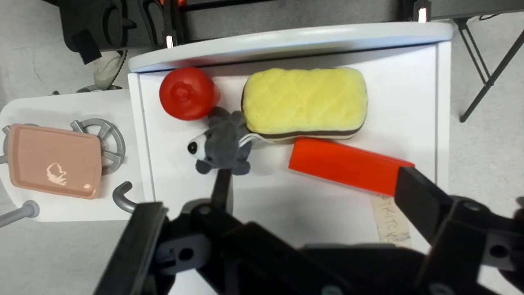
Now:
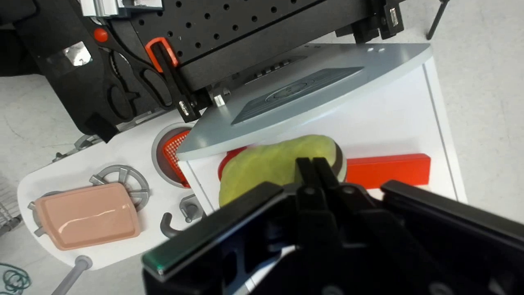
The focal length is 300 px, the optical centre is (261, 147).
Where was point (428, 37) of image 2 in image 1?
[462, 120]
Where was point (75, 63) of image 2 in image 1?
out of view
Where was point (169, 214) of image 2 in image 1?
[129, 184]
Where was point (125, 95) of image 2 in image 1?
[122, 20]
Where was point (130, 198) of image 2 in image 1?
[101, 157]
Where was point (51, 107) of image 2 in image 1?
[78, 61]
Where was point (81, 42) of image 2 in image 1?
out of view
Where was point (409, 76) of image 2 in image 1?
[418, 59]
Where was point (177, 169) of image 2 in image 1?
hidden
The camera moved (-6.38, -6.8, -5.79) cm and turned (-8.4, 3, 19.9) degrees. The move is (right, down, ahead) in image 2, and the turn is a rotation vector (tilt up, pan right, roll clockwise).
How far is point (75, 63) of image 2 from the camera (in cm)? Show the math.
Match in image 1: out of view, so can't triangulate
Depth by eye ≈ 38.6 cm
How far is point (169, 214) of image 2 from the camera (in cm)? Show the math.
Match in image 1: (129, 184)
Lens distortion: small
Corrected for the turn = (129, 184) rotated by (8.4, -3, -19.9) degrees = (126, 187)
Disparity in x = 126 − 169 = -43 px
Pixels from centre = 126 − 261 = -135 px
Depth = (focal length × move right − pixels from centre × move ahead) / disparity = (300 × (-6.38) − (-135) × (-5.79)) / (-43) = (-1914 − 781.65) / (-43) = -2695.65 / (-43) = 62.7 cm
